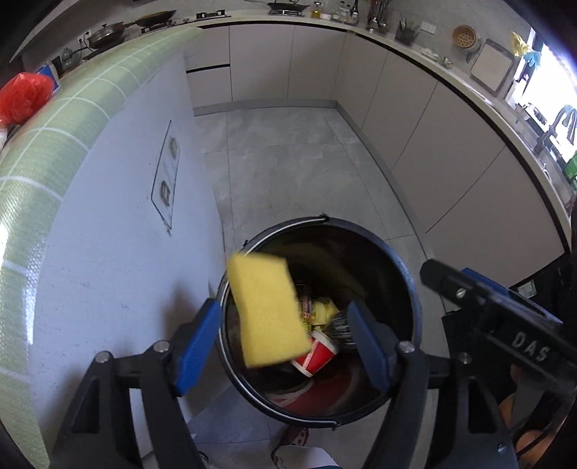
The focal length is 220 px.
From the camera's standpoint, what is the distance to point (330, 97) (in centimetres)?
154.0

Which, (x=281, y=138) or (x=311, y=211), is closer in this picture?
(x=311, y=211)

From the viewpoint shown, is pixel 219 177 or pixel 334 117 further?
pixel 334 117

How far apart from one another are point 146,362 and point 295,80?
1.867 metres

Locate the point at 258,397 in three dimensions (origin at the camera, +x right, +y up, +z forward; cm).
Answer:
(-2.2, -14.5, 17.5)

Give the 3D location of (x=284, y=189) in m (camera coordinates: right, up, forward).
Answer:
(0.014, 0.305, 1.167)

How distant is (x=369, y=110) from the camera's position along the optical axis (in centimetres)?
119.4

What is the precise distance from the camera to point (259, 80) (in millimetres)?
1325

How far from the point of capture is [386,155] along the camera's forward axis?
1.182 meters

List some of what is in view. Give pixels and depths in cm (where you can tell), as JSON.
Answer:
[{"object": "black round trash bin", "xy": [411, 289], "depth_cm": 23.8}, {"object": "yellow sponge", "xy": [269, 312]}]

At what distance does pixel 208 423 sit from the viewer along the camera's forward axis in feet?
2.072

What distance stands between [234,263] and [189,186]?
311 mm

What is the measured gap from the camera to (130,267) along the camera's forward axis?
0.172 metres

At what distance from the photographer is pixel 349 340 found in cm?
35.2

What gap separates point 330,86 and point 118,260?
192.7 centimetres

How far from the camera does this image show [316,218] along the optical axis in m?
0.266

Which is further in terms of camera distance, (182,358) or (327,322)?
(327,322)

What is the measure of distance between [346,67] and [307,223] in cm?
168.0
